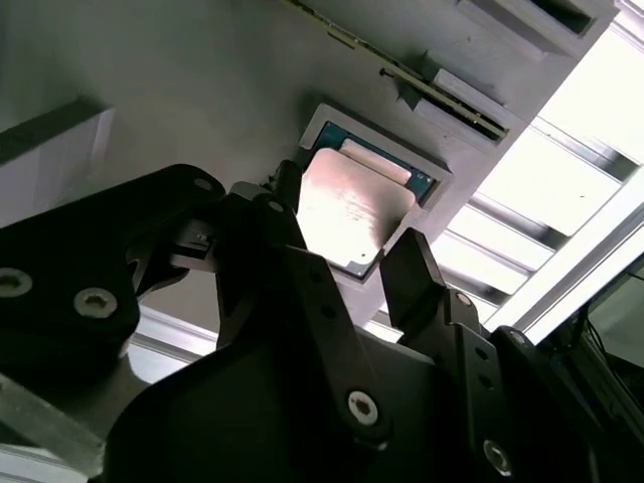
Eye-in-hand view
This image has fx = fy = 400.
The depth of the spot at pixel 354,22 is 13.3 centimeters.
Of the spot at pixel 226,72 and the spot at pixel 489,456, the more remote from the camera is the spot at pixel 226,72.
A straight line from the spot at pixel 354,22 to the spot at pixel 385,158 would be 4.7 centimeters long.
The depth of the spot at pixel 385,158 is 14.6 centimeters.
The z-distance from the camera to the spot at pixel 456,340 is 9.8 centimeters.
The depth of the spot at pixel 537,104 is 14.6 centimeters.
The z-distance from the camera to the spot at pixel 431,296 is 13.1 centimeters.
